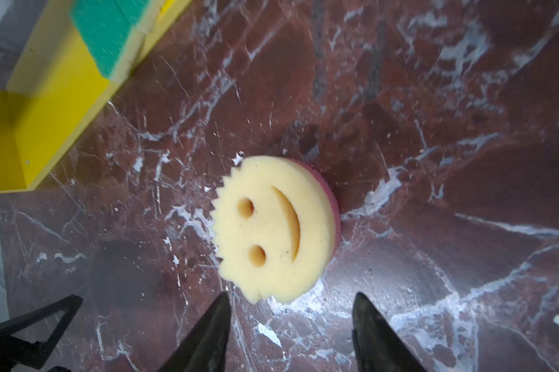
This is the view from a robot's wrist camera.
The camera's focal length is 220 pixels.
**From the TCP, which is closer: the smiley sponge at (275,213) or the green sponge at (118,4)? Tell me briefly.**
My pick is the smiley sponge.

